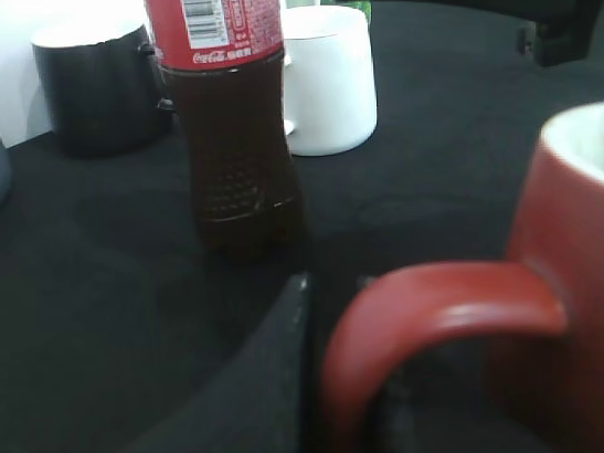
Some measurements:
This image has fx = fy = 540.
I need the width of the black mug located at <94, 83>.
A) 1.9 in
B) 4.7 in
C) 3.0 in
C
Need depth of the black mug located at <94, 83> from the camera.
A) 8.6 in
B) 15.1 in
B
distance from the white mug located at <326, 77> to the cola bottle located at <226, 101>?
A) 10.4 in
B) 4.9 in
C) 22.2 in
B
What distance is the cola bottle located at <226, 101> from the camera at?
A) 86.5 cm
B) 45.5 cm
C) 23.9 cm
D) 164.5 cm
C
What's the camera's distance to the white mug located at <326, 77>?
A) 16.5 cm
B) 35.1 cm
B
